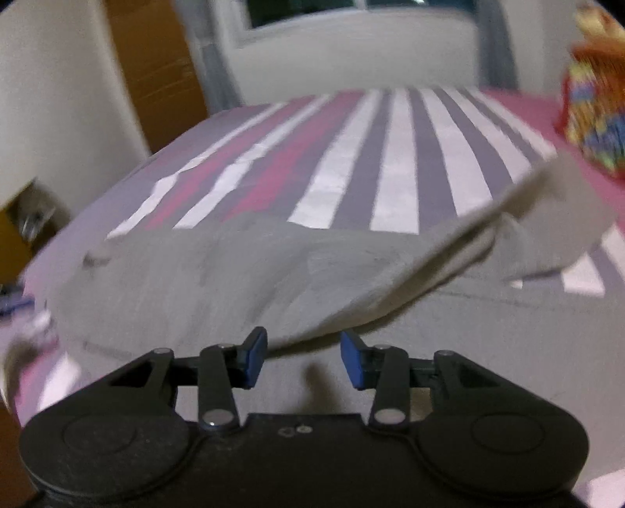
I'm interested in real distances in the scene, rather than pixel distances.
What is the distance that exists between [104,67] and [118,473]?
288.4 cm

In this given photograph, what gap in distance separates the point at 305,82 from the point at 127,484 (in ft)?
6.746

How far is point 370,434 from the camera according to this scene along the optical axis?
0.171ft

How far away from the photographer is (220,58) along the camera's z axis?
151.9cm

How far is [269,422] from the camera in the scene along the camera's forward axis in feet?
0.185

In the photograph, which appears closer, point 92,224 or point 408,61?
point 92,224

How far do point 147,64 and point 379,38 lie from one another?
70.63 inches

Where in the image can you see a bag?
(594, 106)

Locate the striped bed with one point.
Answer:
(395, 164)

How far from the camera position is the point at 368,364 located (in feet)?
0.321

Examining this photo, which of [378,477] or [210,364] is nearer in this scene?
[378,477]

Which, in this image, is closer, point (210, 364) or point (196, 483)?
point (196, 483)

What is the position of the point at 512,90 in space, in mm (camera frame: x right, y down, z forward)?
(1260, -1081, 1179)

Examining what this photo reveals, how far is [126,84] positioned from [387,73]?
2.150 meters

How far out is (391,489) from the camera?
36 mm

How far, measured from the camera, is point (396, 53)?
54.52 inches

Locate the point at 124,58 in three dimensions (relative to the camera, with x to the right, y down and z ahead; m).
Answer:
(-1.553, -1.796, 1.628)

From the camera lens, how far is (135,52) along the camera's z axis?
1601 mm

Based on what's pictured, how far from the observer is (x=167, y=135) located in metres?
2.118
